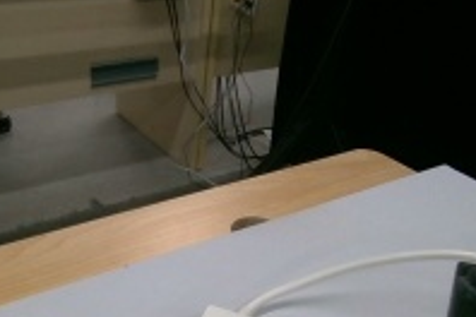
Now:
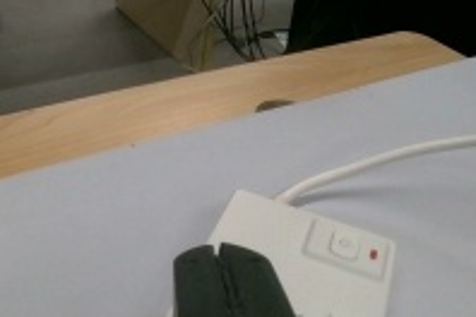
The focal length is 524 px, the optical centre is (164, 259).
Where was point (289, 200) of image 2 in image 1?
[252, 311]
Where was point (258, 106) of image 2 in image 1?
[232, 225]
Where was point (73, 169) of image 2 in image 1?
[78, 288]
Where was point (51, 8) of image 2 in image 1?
[58, 115]
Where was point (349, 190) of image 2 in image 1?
[305, 298]
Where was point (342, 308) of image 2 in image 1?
out of view
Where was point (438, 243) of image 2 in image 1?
out of view
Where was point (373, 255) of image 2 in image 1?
out of view
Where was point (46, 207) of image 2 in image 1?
out of view
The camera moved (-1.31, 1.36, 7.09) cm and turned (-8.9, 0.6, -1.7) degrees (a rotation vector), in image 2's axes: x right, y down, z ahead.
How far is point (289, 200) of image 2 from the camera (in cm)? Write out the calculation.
Match in image 1: (252, 311)
Lens distortion: small
Corrected for the turn = (252, 311) rotated by (8.9, -0.6, 1.7) degrees = (246, 232)
Shift in x = 246 - 289 = -43 px
Pixels from centre = 246 - 164 = 82 px
Depth = (focal length * move right - pixels from centre * move ahead) / shift = (524 * (-1.31) - 82 * 7.09) / (-43) = (-686.44 - 581.38) / (-43) = -1267.82 / (-43) = 29.5 cm
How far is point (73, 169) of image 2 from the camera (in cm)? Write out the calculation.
Match in image 1: (78, 288)
Lens distortion: small
Corrected for the turn = (78, 288) rotated by (8.9, -0.6, 1.7) degrees = (72, 204)
Shift in y = 204 - 169 = 35 px
Pixels from centre = 204 - 259 = -55 px
Depth = (focal length * move down - pixels from centre * move ahead) / shift = (524 * 1.36 - (-55) * 7.09) / 35 = (712.64 - (-389.95)) / 35 = 1102.59 / 35 = 31.5 cm
